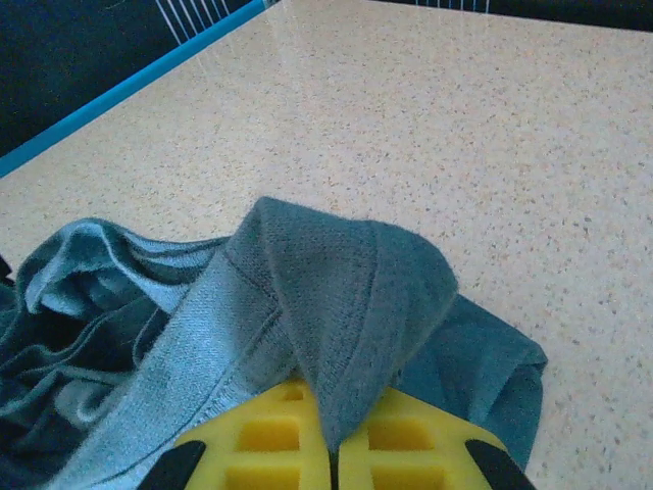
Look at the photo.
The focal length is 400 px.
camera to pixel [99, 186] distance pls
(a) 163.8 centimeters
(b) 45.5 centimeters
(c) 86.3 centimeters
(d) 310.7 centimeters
b
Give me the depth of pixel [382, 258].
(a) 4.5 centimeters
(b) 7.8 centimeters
b
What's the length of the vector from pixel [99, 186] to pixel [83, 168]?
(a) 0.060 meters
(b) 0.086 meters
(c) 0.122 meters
a
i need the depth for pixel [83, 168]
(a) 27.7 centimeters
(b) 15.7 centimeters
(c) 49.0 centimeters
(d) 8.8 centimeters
c
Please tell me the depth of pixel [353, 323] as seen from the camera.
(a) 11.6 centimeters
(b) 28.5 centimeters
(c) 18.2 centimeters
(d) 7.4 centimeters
d
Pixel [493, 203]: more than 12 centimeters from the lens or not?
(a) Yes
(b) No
a
